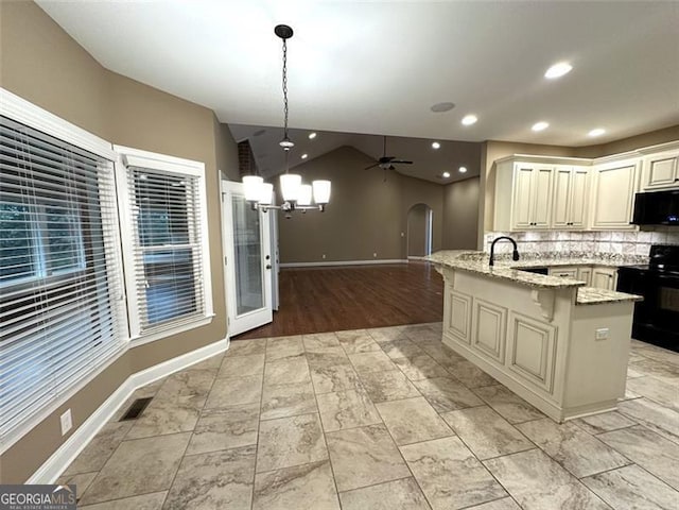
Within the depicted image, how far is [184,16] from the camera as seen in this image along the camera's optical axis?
1.81 metres

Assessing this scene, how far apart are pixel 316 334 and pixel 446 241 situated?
867 cm

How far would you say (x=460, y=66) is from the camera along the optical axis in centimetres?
242

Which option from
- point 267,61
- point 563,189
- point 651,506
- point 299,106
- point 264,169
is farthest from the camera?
point 264,169

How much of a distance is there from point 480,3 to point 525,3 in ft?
0.89

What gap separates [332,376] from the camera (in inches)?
115

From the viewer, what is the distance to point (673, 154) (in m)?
3.52

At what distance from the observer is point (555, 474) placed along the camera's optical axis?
1.75m

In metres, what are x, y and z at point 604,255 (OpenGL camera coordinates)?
(4.21, -0.01, -4.70)

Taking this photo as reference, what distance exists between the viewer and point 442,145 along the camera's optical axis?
7.60 metres

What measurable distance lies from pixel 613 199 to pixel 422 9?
4.33 metres

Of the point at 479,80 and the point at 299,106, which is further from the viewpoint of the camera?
the point at 299,106

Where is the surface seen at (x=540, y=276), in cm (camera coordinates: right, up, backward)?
(166, -18, -244)

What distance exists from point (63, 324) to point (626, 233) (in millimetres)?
6571

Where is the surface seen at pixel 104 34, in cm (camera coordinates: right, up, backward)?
(-158, 148, -198)

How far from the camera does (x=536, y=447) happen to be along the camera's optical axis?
197 centimetres

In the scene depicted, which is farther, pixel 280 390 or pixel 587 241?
pixel 587 241

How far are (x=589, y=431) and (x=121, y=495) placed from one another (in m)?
3.05

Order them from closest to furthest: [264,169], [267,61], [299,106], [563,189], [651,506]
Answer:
1. [651,506]
2. [267,61]
3. [299,106]
4. [563,189]
5. [264,169]

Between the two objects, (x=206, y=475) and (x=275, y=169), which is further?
(x=275, y=169)

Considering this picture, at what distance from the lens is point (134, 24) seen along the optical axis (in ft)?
6.21

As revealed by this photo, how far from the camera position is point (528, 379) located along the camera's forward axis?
248 cm

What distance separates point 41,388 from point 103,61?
236 centimetres
